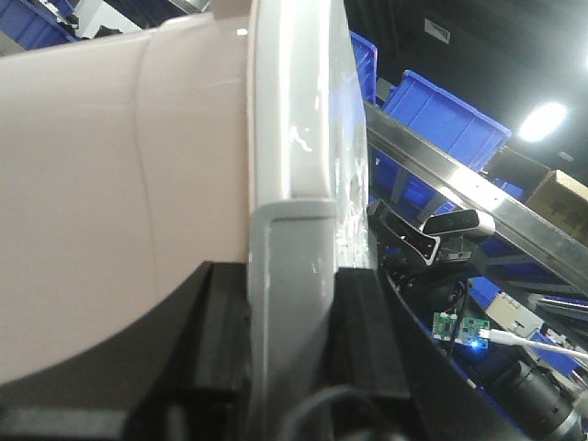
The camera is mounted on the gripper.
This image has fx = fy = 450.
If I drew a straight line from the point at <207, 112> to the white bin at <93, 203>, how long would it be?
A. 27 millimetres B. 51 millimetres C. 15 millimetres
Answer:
B
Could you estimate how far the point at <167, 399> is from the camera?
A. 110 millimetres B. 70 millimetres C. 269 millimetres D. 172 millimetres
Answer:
B
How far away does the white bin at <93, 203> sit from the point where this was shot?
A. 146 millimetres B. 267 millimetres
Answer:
A
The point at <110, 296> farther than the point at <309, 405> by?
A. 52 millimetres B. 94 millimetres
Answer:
A
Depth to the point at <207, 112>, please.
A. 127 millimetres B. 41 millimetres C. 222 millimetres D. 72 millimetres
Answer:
A
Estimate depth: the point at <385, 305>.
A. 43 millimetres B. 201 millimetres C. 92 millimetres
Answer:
C
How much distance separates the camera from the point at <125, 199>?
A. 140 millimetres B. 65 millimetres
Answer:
A
